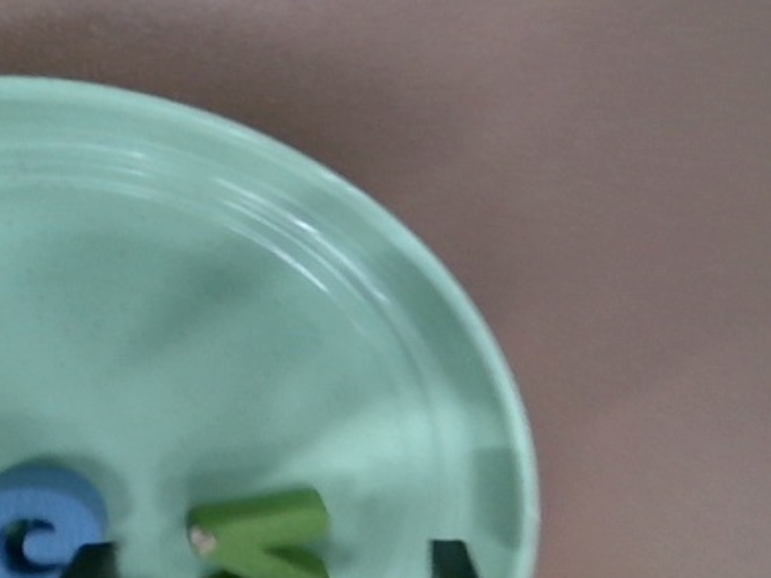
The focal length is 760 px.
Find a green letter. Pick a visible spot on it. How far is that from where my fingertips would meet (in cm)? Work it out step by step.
Where the fingertips would meet: pixel (272, 571), depth ≈ 16.4 cm
Green letter: pixel (259, 553), depth ≈ 17.0 cm
Forward = object depth - fingertip depth = 17.0 - 16.4 = 0.6 cm
Right of the fingertips ≈ -0.3 cm
Down from the fingertips ≈ -0.2 cm
Total distance = √(forward² + right² + down²) = √(0.6² + (-0.3)² + (-0.2)²) = 0.7 cm
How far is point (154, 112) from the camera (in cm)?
11.9
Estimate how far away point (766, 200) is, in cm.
17.2
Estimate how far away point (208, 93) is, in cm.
14.5
